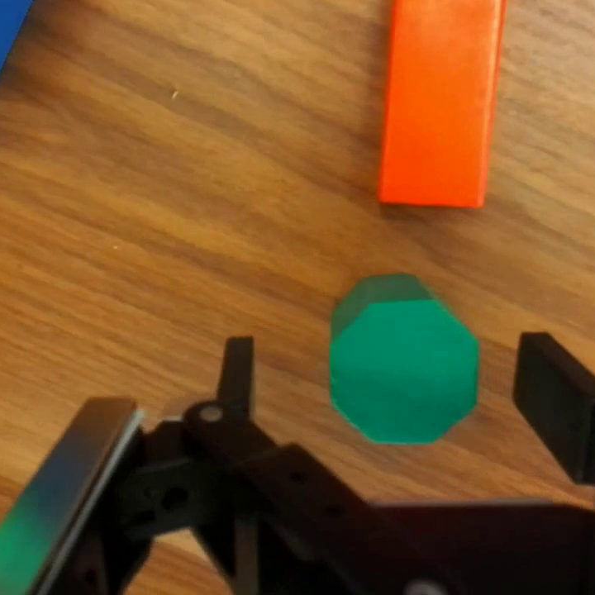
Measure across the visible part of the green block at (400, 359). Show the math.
Real size ≈ 3.7 cm
Endpoints: (330, 359), (478, 359)
Apparent size = 478 - 330 = 148 px
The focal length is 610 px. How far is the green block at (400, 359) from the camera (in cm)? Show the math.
Depth = focal length · real size / apparent size = 610 · 3.7 / 148 = 15.2 cm
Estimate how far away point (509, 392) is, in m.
0.21
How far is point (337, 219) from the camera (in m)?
0.20
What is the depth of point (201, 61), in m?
0.19
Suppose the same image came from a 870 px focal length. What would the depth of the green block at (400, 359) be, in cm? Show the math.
Depth = focal length · real size / apparent size = 870 · 3.7 / 148 = 21.8 cm
